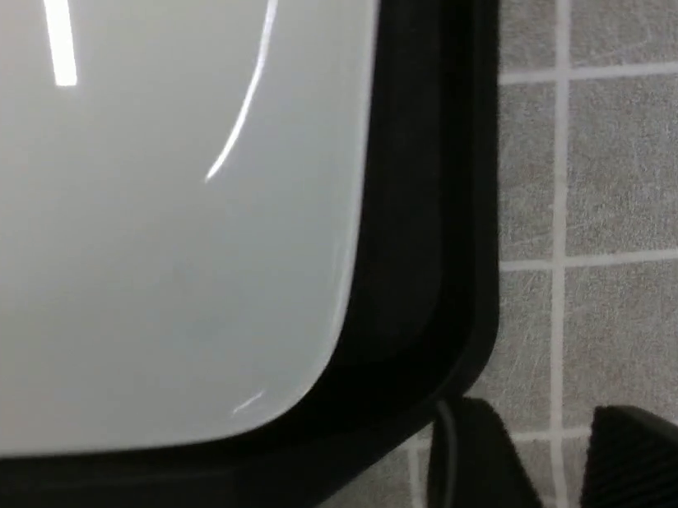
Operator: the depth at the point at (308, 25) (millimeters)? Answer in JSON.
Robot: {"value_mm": 171}
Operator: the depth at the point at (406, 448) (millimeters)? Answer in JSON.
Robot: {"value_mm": 205}
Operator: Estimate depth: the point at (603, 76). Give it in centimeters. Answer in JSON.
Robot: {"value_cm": 19.0}
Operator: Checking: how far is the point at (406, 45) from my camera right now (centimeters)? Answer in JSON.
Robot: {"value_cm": 18.2}
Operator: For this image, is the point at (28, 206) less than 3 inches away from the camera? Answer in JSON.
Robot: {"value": false}
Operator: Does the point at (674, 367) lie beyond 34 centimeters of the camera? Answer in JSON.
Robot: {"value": false}
